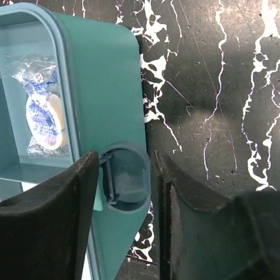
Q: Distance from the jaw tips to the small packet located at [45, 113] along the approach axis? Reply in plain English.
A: The small packet located at [45, 113]: 0.023 m.
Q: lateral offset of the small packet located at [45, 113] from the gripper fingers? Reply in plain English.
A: 0.048 m left, roughly.
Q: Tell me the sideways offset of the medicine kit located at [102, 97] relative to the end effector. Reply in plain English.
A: About 0.016 m left, I think.
